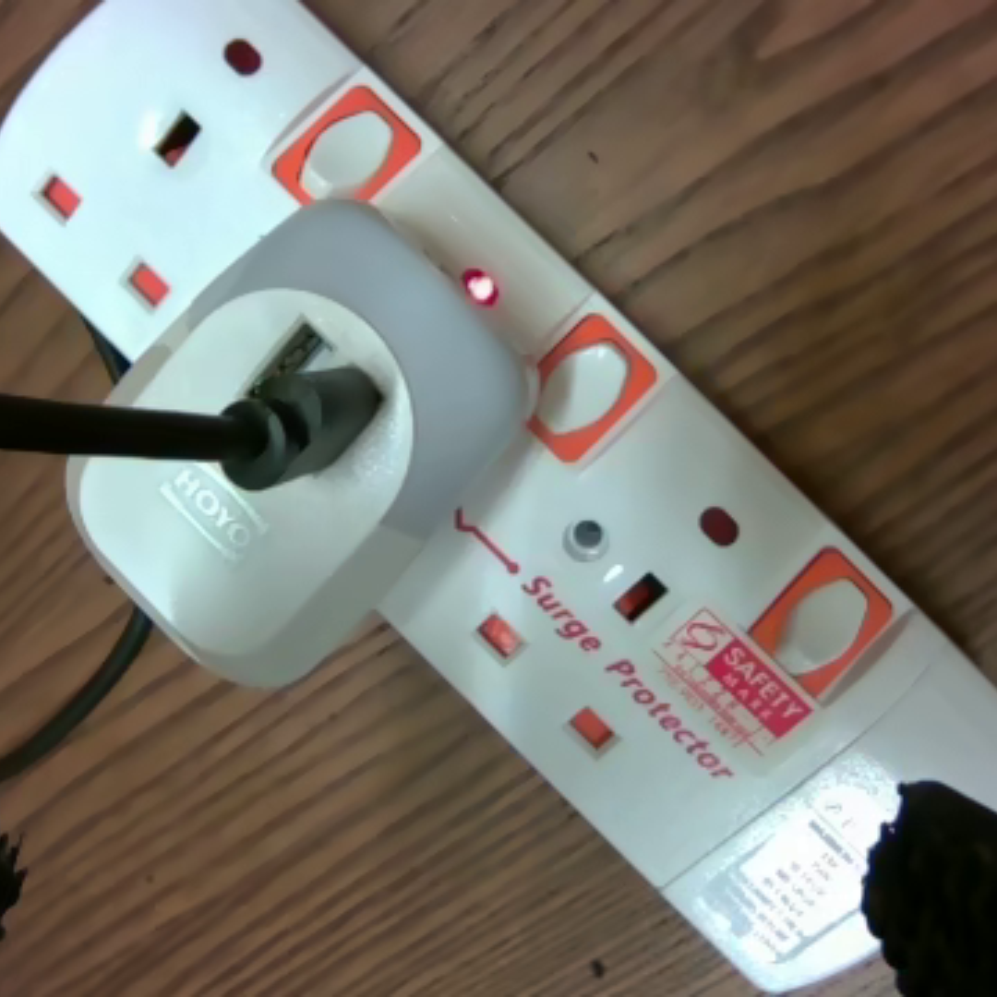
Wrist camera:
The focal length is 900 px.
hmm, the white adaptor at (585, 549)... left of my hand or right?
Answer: Right
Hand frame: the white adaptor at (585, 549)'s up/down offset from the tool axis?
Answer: Up 0.002 m
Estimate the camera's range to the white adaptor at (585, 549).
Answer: 0.146 m
